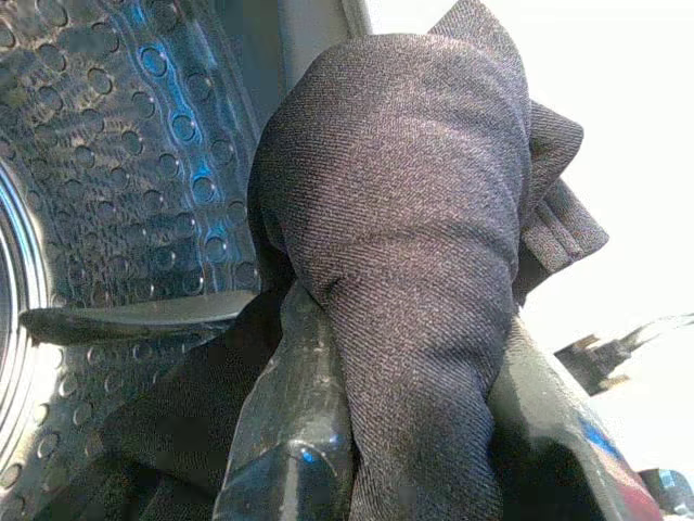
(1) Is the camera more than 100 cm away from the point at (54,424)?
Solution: No
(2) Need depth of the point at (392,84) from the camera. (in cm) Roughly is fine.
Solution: About 8 cm
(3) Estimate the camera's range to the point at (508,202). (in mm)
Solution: About 74 mm
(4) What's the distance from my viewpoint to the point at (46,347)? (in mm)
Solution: About 469 mm
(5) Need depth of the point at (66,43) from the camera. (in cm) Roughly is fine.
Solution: About 38 cm
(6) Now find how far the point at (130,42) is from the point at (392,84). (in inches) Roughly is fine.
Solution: About 15 in
